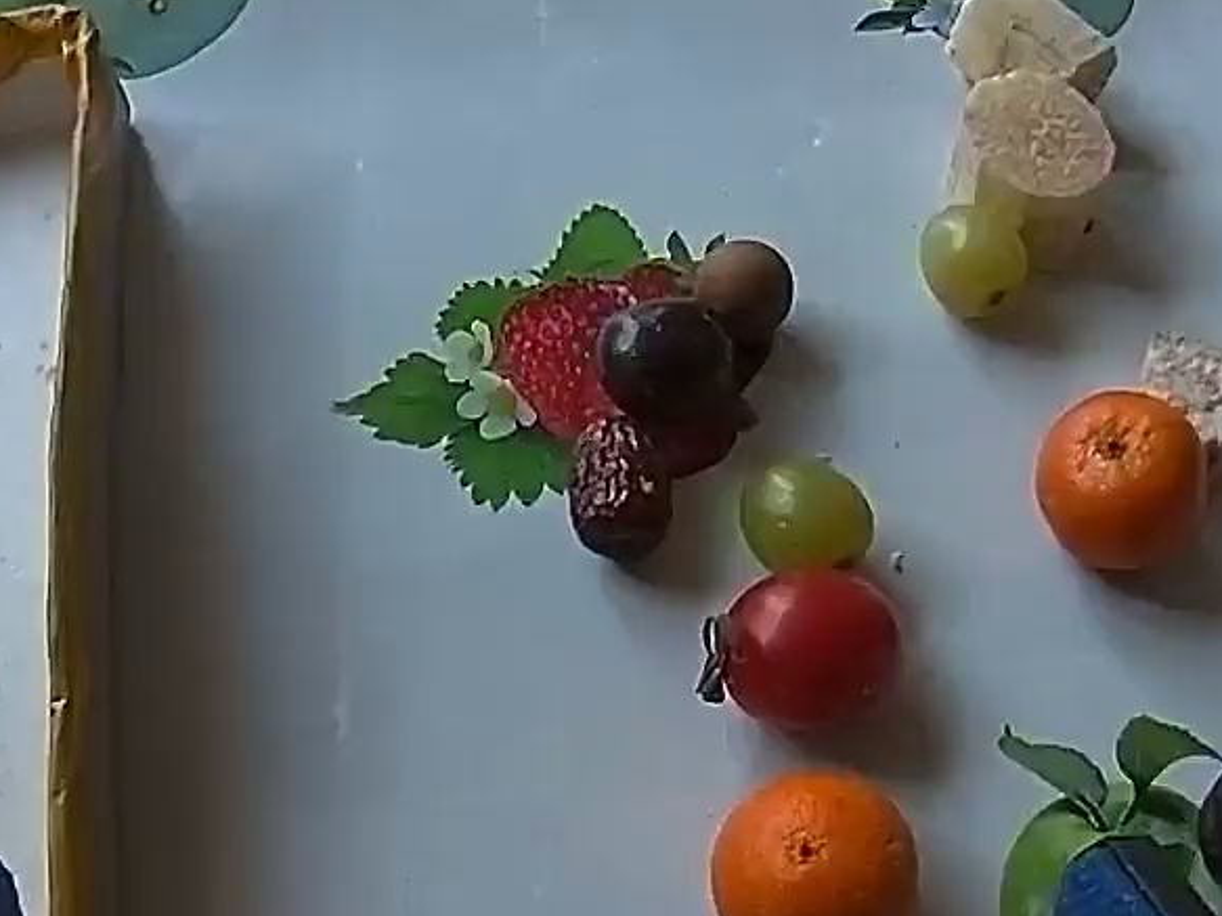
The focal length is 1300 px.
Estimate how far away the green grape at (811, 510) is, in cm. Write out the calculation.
Physical size ≈ 2.5 cm
Endpoints: (738, 520), (867, 504)
Apparent size = sqrt((867 - 738)^2 + (520 - 504)^2) = 130 px
Depth = focal length * physical size / apparent size = 1300 * 2.5 / 130 = 25.0 cm
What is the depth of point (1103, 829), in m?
0.22
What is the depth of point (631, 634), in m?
0.25
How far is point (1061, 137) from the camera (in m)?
0.27
